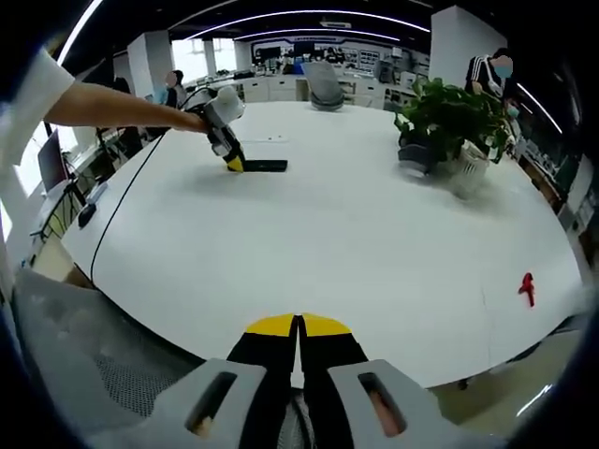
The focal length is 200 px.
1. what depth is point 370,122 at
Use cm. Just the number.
70.4
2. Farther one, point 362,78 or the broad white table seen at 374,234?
point 362,78
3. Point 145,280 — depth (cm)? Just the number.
25.8
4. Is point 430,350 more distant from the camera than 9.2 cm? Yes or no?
yes
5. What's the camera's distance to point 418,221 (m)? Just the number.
0.332
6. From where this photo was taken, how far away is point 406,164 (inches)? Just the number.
16.8
